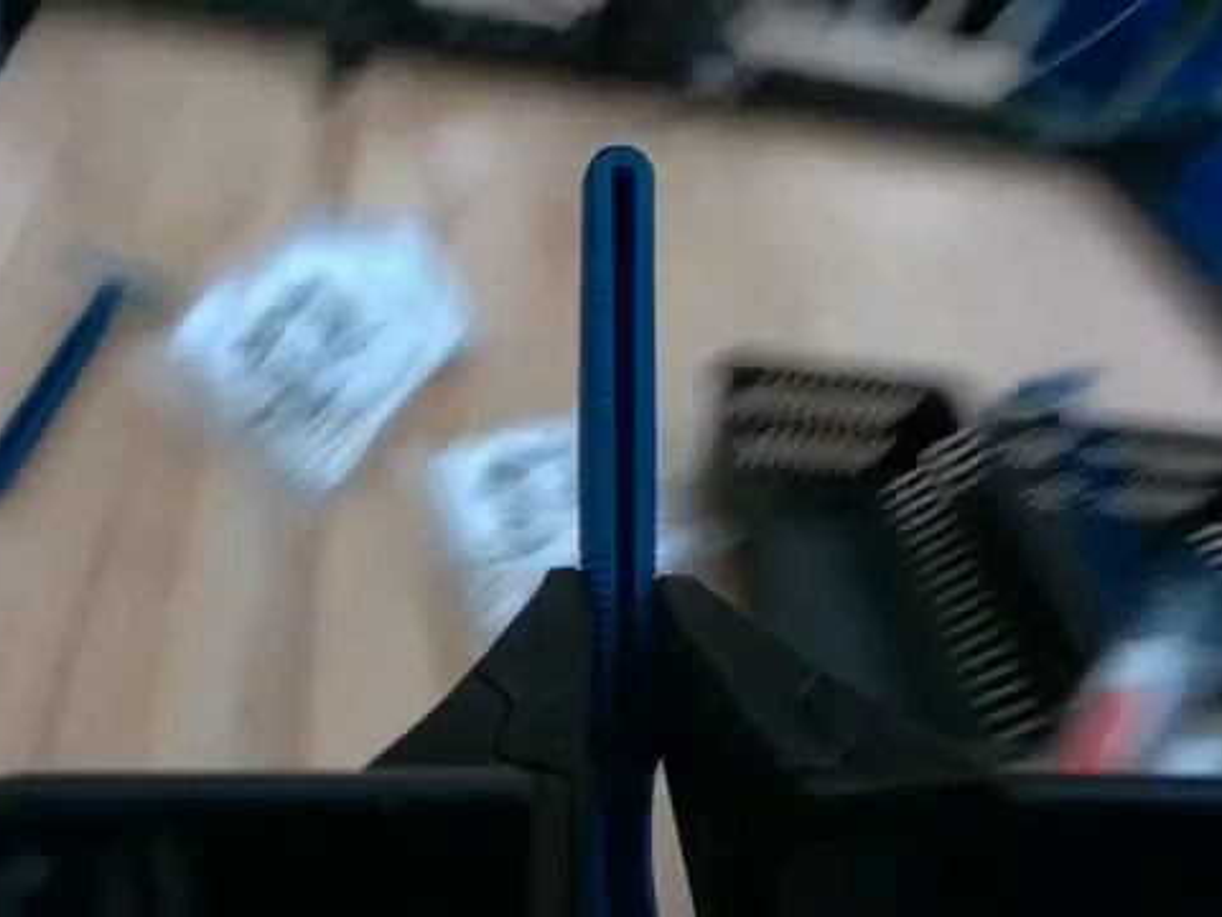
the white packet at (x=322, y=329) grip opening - 7.5 centimetres
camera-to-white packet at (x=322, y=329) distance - 30.4 centimetres
